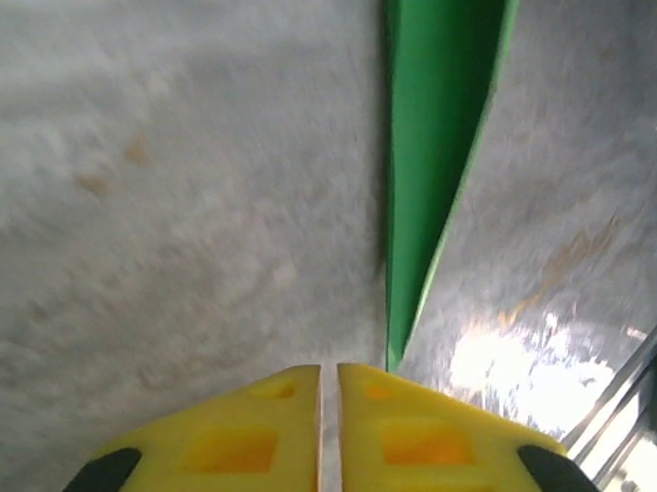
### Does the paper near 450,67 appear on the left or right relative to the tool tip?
Right for the paper near 450,67.

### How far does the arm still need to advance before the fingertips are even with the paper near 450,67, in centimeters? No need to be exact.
5 centimeters more.

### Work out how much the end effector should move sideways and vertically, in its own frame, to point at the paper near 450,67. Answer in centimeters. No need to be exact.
It's 3 centimeters right and 5 centimeters up.

